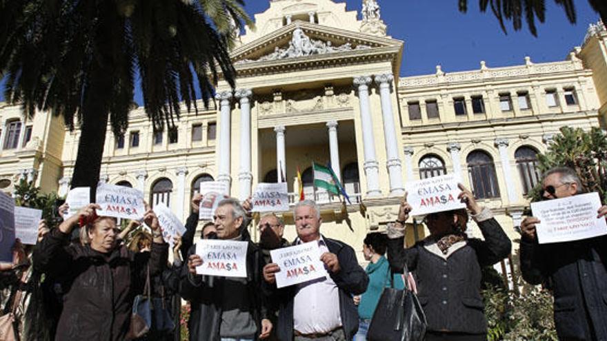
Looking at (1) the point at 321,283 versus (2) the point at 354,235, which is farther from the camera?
(2) the point at 354,235

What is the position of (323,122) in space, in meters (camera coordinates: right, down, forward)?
(1.04, -2.46, 20.86)

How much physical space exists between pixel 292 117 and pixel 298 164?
369 centimetres

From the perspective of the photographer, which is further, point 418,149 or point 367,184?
point 418,149

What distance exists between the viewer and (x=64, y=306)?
3191 millimetres

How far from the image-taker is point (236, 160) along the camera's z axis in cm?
2020

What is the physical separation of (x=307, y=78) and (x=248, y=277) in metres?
18.2

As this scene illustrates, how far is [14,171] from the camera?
25328mm

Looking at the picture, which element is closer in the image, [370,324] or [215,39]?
[370,324]

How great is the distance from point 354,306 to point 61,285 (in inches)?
94.5

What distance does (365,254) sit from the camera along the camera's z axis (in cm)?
575

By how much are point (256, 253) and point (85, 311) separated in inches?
55.9

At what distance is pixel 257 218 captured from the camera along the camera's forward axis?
1866cm

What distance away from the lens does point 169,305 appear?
17.2ft

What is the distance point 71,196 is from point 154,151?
24055 millimetres

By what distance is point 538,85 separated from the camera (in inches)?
992

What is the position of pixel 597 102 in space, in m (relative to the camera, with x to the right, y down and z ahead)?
(17.51, -4.06, 24.36)

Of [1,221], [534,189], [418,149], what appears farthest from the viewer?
[418,149]

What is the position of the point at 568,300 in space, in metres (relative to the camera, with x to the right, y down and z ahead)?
(1.87, 0.92, 2.88)

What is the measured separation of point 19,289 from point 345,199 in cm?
1605

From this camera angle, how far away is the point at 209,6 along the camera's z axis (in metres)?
8.36

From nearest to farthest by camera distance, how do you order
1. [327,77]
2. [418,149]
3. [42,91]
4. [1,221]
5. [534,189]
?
[1,221] < [42,91] < [534,189] < [327,77] < [418,149]

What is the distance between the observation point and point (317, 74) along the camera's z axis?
68.5ft
